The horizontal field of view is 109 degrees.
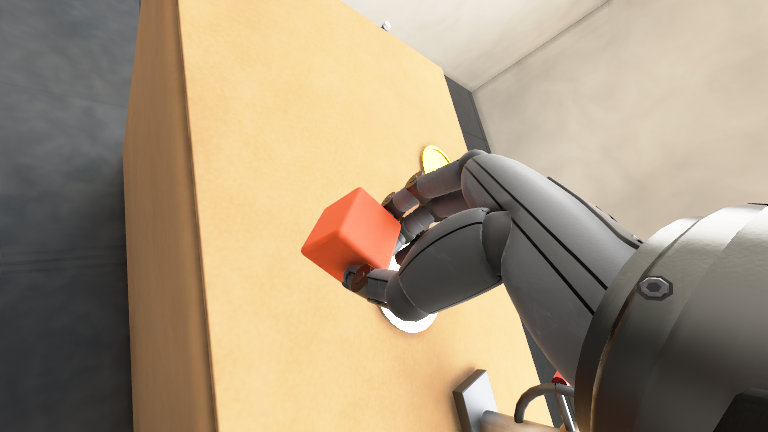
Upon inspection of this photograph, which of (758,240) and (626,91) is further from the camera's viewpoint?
(626,91)

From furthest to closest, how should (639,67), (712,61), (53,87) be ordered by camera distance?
(639,67) → (712,61) → (53,87)

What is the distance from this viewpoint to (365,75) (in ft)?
1.633

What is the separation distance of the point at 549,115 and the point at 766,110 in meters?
1.215

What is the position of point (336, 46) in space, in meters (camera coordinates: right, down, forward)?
(-0.079, -0.283, 0.465)

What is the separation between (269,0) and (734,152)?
282.5cm

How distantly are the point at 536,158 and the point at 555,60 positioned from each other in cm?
87.2

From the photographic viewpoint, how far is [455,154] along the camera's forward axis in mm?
656

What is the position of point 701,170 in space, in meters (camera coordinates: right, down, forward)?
(2.177, -0.312, 1.913)

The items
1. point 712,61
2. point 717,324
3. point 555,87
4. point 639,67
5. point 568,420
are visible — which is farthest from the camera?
point 555,87

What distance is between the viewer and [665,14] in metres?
2.024

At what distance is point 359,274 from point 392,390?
279 mm

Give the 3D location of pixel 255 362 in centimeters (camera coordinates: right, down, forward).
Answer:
(-11.3, 12.9, 24.6)

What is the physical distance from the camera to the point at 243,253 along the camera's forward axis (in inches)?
10.48

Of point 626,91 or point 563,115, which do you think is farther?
point 563,115

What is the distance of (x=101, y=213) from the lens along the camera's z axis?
0.729m

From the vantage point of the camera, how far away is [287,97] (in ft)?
1.182

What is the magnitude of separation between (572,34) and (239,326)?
3.258 meters

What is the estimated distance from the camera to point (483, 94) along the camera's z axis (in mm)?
2978

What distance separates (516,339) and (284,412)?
507 millimetres

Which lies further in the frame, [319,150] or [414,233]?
[319,150]

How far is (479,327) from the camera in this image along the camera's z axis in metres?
0.505

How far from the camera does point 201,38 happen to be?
0.303m
